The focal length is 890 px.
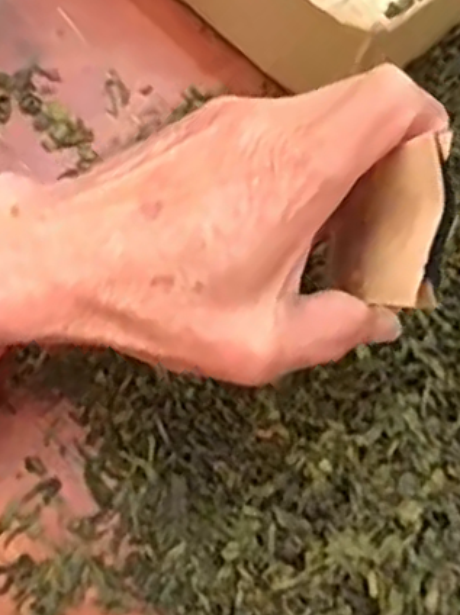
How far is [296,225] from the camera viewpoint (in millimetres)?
275

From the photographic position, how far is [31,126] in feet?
1.31

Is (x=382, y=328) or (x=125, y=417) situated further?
(x=125, y=417)

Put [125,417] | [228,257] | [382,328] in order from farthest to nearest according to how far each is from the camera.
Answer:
[125,417], [382,328], [228,257]

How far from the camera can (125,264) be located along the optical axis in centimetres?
27.8

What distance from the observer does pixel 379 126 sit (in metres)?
0.27

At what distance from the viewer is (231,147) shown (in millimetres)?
277

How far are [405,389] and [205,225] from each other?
12.3 centimetres

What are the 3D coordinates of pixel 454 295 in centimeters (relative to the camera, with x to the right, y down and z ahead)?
(9.2, -0.6, 36.8)

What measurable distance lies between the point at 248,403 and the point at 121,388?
0.05 m

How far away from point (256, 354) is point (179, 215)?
5.0 centimetres

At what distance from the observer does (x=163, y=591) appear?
35.1cm

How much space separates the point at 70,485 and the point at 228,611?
0.251 feet

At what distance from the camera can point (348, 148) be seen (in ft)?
0.89

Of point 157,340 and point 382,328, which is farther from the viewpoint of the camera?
point 382,328

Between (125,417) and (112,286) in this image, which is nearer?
(112,286)

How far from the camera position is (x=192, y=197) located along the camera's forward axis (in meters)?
0.28

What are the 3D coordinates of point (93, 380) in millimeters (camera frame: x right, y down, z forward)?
(-56, 29, 368)

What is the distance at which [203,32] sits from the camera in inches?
16.51

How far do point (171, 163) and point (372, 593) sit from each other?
0.16m

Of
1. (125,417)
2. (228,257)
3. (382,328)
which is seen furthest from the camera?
(125,417)

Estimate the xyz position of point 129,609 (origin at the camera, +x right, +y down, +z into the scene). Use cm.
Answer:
(-3.8, 11.2, 35.0)

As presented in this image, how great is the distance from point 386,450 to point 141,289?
0.397ft
